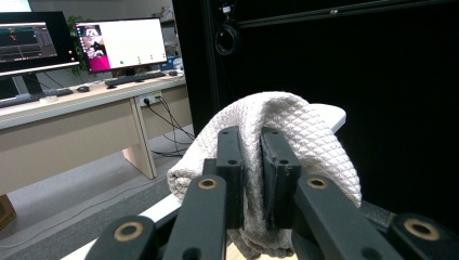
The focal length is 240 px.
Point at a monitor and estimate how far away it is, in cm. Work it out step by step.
Pixel: (121, 43)
Edges: (83, 49), (164, 44)
Span in pixels = √((164 − 83)² + (49 − 44)²) = 81 px
Actual span ≈ 58.3 cm
Distance = focal length × actual span / span in pixels = 240 × 58.3 / 81 = 172.7 cm
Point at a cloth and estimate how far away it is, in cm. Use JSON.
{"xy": [274, 109], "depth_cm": 11.1}
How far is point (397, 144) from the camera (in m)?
0.981
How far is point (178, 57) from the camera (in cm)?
214.6
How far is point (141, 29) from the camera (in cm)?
180.5
